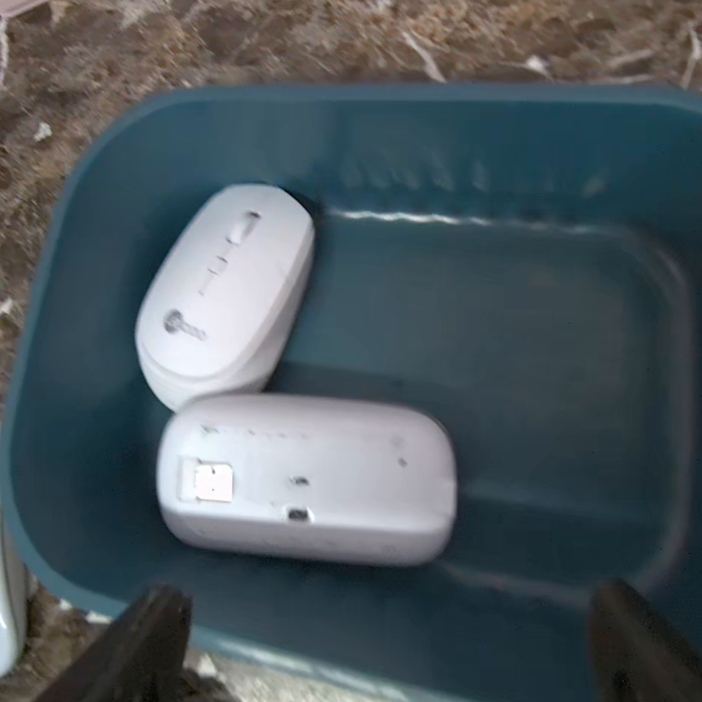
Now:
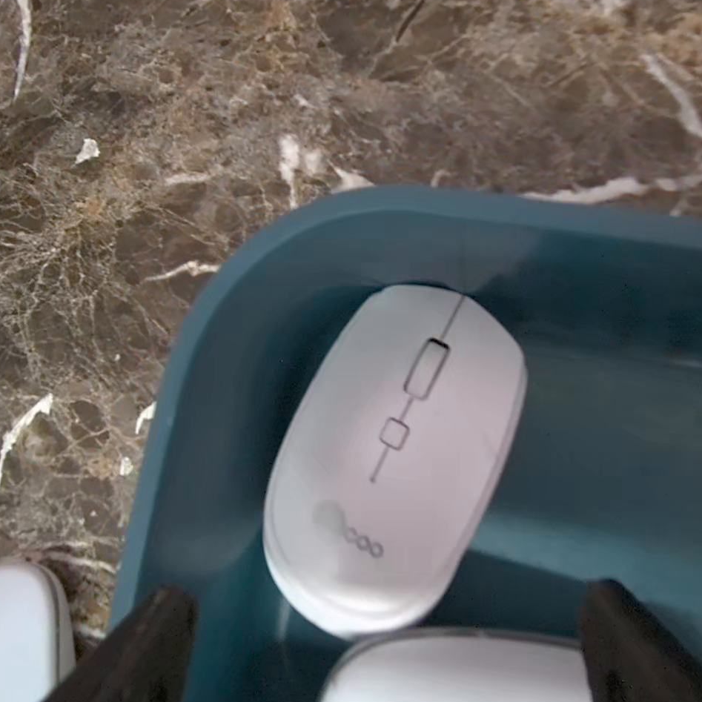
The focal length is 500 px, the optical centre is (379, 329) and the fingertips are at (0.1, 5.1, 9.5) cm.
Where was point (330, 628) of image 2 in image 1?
[176, 399]
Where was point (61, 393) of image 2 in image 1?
[18, 297]
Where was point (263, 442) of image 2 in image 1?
[139, 290]
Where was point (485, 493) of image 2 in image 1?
[279, 301]
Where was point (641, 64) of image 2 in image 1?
[402, 39]
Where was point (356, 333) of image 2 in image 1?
[202, 217]
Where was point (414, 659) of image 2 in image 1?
[223, 400]
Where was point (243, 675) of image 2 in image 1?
[129, 460]
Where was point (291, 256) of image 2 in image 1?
[143, 143]
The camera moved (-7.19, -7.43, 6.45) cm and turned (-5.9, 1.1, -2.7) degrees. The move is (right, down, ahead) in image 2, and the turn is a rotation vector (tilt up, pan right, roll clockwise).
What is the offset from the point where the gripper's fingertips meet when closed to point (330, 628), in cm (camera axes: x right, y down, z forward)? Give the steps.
Match in image 1: (176, 399)
Lens distortion: small
Without the rotation = (176, 399) rotated by (5.9, -1.1, 2.7) degrees = (165, 338)
Parallax in y = 338 - 628 = -290 px
Pixels from centre = 338 - 329 = 9 px
Depth = (focal length * move down - pixels from centre * move ahead) / parallax = (500 * (-7.43) - 9 * 6.45) / (-290) = (-3715 - 58.05) / (-290) = -3773.05 / (-290) = 13.0 cm
Right of the camera ~ -1.3 cm
Down from the camera ~ 7.3 cm
From the fingertips = (right, down, depth) - fingertips = (-1.3, 7.3, 13.0) - (0.1, 5.1, 9.5) = (-1.4, 2.2, 3.5) cm
Is that point where the fingertips would close? no
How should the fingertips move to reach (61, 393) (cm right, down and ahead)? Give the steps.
Match in image 1: (18, 297)
Lens distortion: small
Without the rotation = (18, 297) rotated by (5.9, -1.1, 2.7) degrees = (1, 226)
Parallax in y = 226 - 393 = -167 px
Pixels from centre = 226 - 329 = -103 px
Depth = (focal length * move down - pixels from centre * move ahead) / parallax = (500 * (-7.43) - (-103) * 6.45) / (-167) = (-3715 - (-664.35)) / (-167) = -3050.65 / (-167) = 18.3 cm
Right of the camera ~ -11.7 cm
Down from the camera ~ 2.2 cm
From the fingertips = (right, down, depth) - fingertips = (-11.7, 2.2, 18.3) - (0.1, 5.1, 9.5) = (-11.8, -2.9, 8.8) cm
Is that point where the fingertips would close? no
